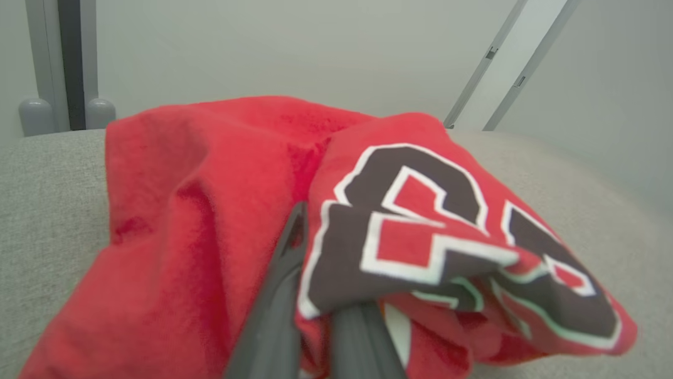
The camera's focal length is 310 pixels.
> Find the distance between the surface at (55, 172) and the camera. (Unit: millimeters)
Roughly 177mm.
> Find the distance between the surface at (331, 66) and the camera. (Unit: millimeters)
Roughly 694mm.
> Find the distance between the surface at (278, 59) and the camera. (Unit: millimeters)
Roughly 600mm.
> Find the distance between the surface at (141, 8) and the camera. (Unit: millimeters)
Roughly 411mm.
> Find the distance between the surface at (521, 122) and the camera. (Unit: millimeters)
Roughly 1080mm.
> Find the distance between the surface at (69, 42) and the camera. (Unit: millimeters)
Roughly 383mm.
